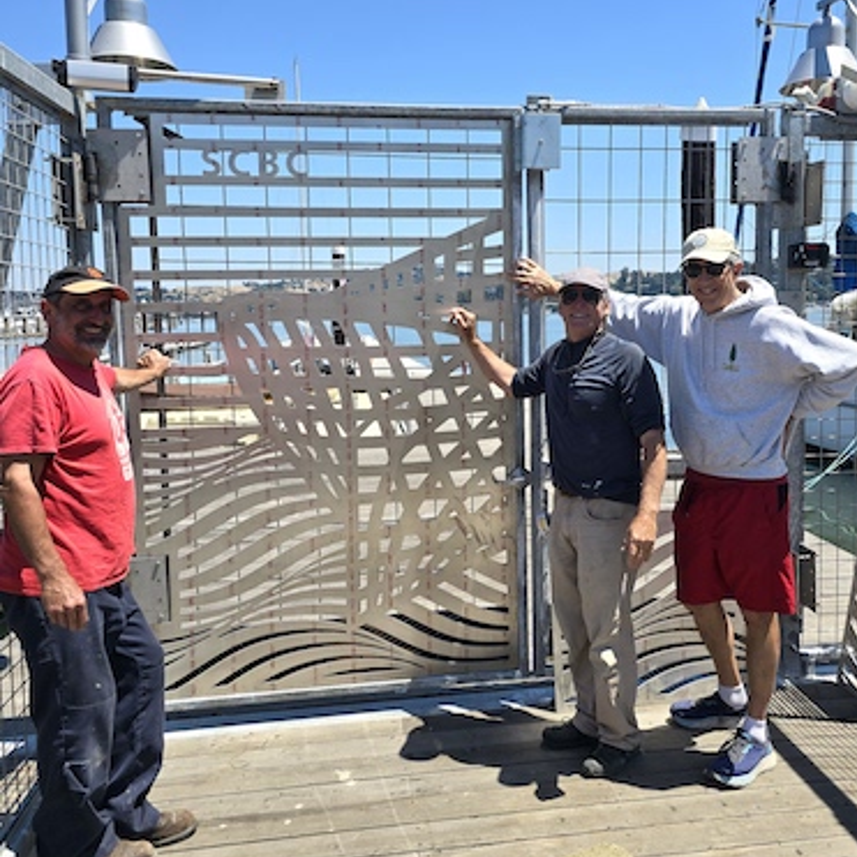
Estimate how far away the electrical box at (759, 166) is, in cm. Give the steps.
Edges: (758, 135), (758, 205)
Real size ≈ 28.8 cm
Apparent size = 205 - 135 = 70 px
Focal length ≈ 810 px
Depth = focal length * real size / apparent size = 810 * 28.8 / 70 = 333.3 cm
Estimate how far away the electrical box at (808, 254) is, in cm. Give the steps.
Edges: (787, 256), (830, 256)
Real size ≈ 17.1 cm
Apparent size = 830 - 787 = 43 px
Depth = focal length * real size / apparent size = 810 * 17.1 / 43 = 322.1 cm
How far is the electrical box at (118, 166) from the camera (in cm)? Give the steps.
Edges: (118, 128), (118, 204)
Real size ≈ 27.9 cm
Apparent size = 204 - 128 = 76 px
Depth = focal length * real size / apparent size = 810 * 27.9 / 76 = 297.4 cm
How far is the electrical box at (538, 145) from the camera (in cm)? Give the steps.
Edges: (541, 111), (541, 170)
Real size ≈ 23.4 cm
Apparent size = 170 - 111 = 59 px
Depth = focal length * real size / apparent size = 810 * 23.4 / 59 = 321.3 cm
